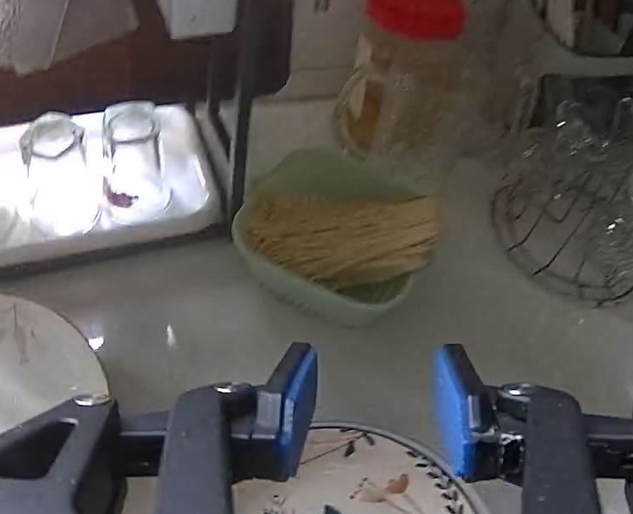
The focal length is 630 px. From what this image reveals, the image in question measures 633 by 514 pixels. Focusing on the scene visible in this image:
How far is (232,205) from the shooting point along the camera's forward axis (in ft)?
1.645

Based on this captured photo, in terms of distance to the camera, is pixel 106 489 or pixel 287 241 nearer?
pixel 106 489

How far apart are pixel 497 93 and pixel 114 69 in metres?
0.357

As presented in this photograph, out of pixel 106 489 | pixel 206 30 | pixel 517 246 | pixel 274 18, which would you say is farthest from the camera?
pixel 517 246

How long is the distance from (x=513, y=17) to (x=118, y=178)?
0.415 metres

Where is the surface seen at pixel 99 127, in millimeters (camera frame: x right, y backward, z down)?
(-176, -482, -101)

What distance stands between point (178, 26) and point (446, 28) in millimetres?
257

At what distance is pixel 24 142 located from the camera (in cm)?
44.8

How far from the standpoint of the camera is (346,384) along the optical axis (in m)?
0.463

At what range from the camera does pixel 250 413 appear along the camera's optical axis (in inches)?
4.24

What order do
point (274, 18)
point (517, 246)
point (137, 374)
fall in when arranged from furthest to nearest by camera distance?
1. point (517, 246)
2. point (274, 18)
3. point (137, 374)

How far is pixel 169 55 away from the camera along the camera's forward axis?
0.473 m

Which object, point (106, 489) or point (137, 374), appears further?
point (137, 374)

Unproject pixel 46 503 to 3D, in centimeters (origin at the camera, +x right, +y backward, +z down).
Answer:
(-3.3, -6.8, 3.0)

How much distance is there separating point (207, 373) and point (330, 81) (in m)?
0.352

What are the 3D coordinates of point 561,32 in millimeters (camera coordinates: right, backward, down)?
(238, -561, -219)

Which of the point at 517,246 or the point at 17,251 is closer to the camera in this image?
the point at 17,251

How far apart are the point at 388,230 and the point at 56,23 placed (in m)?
0.271

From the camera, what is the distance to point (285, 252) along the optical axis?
47.3 centimetres

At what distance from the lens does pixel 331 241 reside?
0.470 metres

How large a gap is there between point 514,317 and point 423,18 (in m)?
0.272

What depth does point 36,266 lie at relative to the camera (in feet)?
1.557

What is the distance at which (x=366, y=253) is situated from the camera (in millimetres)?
462
